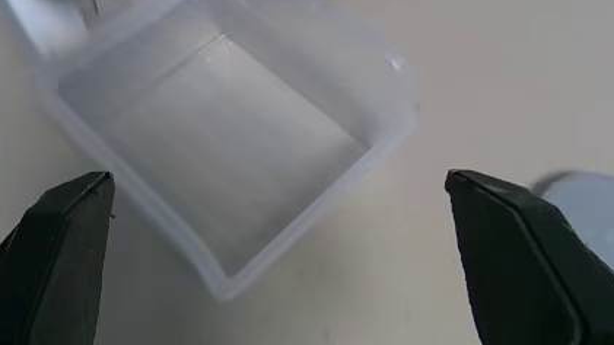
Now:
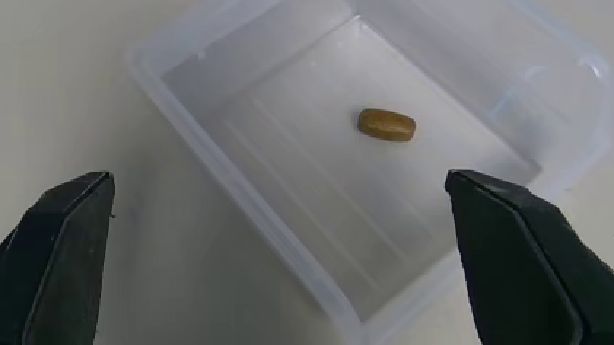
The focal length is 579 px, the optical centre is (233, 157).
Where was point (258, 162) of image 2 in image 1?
[143, 159]
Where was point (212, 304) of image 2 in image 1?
[109, 280]
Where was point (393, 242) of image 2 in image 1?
[257, 214]
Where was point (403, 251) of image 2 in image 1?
[265, 221]
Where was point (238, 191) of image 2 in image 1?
[127, 184]
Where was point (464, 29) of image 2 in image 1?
[307, 41]
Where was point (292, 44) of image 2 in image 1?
[168, 59]
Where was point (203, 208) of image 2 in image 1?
hidden
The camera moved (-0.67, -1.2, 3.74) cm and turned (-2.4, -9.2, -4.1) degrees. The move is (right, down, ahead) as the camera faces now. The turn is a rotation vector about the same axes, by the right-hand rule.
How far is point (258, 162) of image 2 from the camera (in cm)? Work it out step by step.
In image 1: (143, 159)
Lens distortion: small
Without the rotation = (143, 159) rotated by (2.4, 9.2, 4.1) degrees = (238, 132)
Parallax in y = 132 − 162 = -30 px
Pixels from centre = 132 − 157 = -25 px
Depth = (focal length × move down − pixels from centre × move ahead) / parallax = (579 × (-1.2) − (-25) × 3.74) / (-30) = (-694.8 − (-93.5)) / (-30) = -601.3 / (-30) = 20.0 cm
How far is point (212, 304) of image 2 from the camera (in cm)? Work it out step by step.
In image 1: (109, 280)
Lens distortion: small
Without the rotation = (109, 280) rotated by (2.4, 9.2, 4.1) degrees = (197, 247)
Parallax in y = 247 − 304 = -57 px
Pixels from centre = 247 − 157 = 90 px
Depth = (focal length × move down − pixels from centre × move ahead) / parallax = (579 × (-1.2) − 90 × 3.74) / (-57) = (-694.8 − 336.6) / (-57) = -1031.4 / (-57) = 18.1 cm
